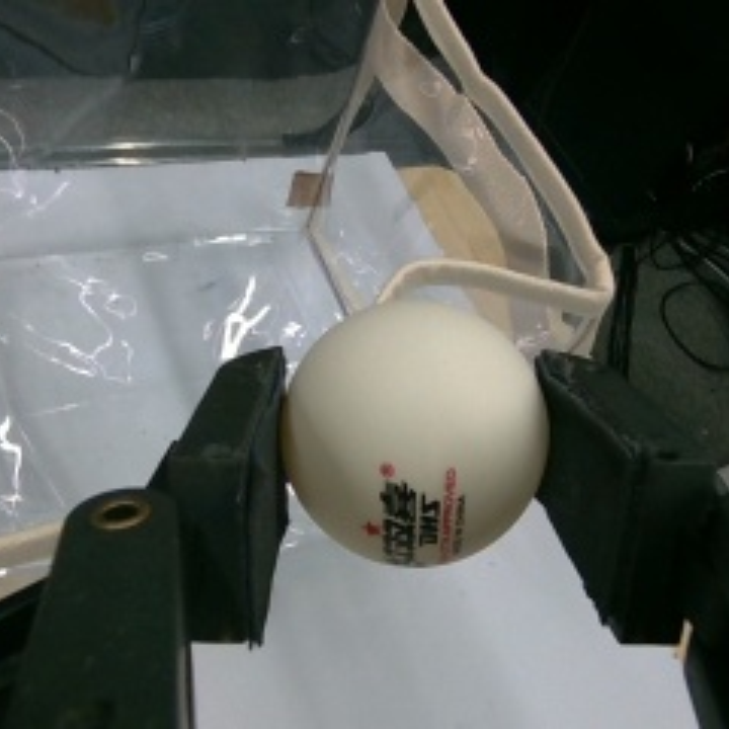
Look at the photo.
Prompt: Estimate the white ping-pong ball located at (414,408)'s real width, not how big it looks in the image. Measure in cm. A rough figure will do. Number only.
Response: 4

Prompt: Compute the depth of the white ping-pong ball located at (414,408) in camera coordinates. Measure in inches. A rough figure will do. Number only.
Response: 3

